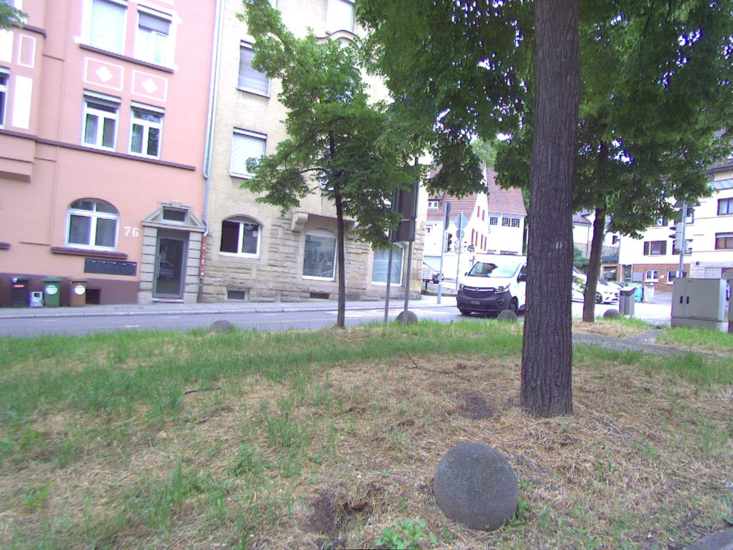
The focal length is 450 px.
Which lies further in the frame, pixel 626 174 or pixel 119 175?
pixel 119 175

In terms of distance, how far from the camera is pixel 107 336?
270 inches

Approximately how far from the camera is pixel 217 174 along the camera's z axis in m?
17.1

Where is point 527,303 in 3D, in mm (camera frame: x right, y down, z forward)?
(1437, 246, 4008)

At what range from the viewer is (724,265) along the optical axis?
1582 inches

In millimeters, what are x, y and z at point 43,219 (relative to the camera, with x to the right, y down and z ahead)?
(-10320, -1708, 14574)

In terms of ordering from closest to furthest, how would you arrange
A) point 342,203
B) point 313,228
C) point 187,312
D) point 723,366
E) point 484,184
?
point 484,184
point 723,366
point 342,203
point 187,312
point 313,228

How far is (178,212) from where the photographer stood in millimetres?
16734

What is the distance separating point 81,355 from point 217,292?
468 inches

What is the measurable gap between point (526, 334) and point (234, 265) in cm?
1501

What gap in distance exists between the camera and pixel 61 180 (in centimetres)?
1476

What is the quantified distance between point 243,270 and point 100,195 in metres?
5.31

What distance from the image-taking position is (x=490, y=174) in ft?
20.0

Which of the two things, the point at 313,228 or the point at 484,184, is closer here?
the point at 484,184

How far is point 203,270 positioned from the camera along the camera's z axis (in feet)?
55.4

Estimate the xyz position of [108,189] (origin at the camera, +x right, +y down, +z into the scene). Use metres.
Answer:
(-8.71, -2.78, 15.37)

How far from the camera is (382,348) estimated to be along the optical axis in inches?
240

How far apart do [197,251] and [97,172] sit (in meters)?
3.98

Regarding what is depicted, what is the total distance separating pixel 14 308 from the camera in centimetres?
1283

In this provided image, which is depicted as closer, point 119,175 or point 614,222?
point 614,222

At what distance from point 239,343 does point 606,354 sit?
521cm

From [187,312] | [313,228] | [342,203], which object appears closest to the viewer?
[342,203]

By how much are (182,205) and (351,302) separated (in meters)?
7.12
